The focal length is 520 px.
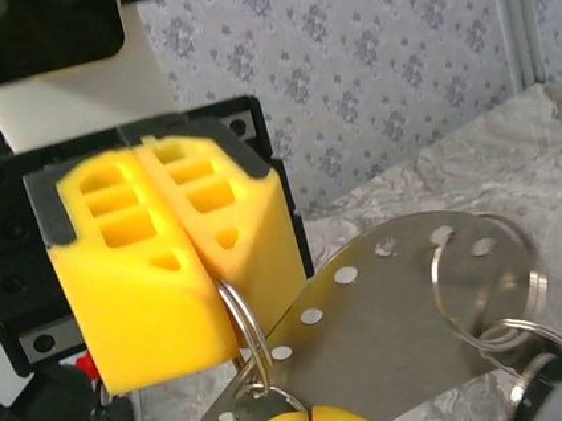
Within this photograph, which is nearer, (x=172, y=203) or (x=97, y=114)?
(x=172, y=203)

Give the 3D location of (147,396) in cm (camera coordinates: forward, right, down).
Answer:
(58.9, -15.3, 21.4)

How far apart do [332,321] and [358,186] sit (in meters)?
0.731

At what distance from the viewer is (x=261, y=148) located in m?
0.180

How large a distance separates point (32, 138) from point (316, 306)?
9.6 centimetres

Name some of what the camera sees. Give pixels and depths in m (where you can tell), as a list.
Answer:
- perforated steel tag (402,321): 0.120 m
- keyring (245,318)

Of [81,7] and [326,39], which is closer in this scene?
[81,7]

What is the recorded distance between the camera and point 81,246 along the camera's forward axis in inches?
3.95

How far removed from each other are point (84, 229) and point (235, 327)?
38 mm

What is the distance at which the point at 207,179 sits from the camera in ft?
0.388

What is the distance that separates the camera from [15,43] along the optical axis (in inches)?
5.32

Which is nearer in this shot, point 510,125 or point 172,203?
point 172,203

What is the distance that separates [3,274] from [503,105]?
784 mm

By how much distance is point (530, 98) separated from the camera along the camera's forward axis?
2.508ft

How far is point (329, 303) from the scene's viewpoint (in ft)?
0.385

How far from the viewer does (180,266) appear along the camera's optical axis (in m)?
0.097

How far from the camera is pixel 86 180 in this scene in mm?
123

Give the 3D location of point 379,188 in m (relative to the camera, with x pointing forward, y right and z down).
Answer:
(0.741, 0.142, -0.031)
